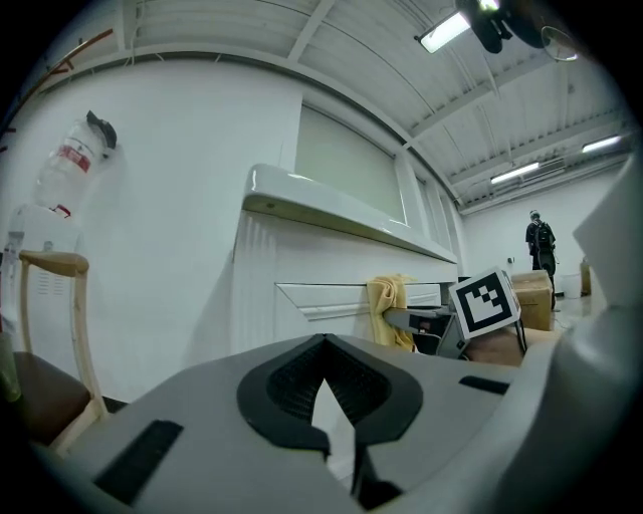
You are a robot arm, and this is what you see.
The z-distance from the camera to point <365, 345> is 9.2 centimeters.
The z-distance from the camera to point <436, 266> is 48.2 centimeters.
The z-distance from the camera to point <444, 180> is 250.4 centimeters.
